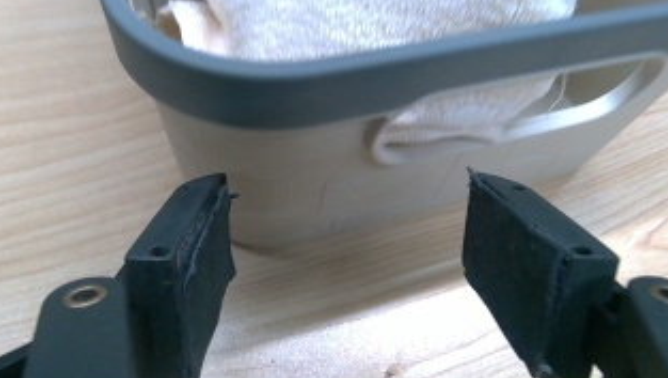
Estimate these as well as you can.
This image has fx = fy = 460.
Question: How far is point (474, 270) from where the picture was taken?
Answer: about 10.3 cm

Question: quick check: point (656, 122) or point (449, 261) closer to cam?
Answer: point (449, 261)

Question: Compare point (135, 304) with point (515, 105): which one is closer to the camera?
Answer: point (135, 304)

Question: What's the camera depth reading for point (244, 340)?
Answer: about 14.7 cm

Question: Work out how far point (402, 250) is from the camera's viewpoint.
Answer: about 17.3 cm

